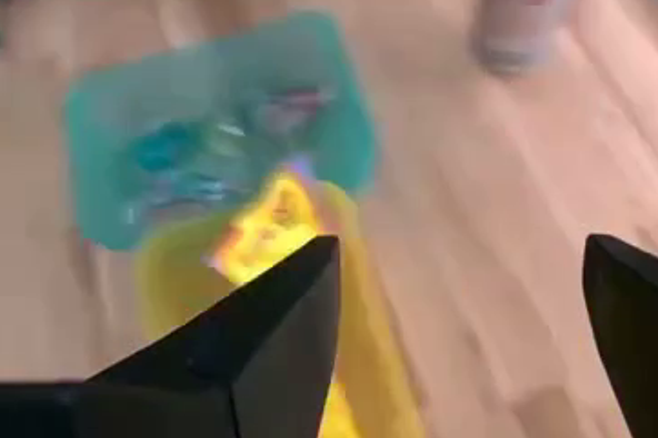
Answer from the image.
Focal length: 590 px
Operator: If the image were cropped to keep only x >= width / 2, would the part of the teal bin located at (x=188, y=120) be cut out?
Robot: yes
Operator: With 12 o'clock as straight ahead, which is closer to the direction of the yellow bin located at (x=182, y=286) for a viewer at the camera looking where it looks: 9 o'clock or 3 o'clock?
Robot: 9 o'clock
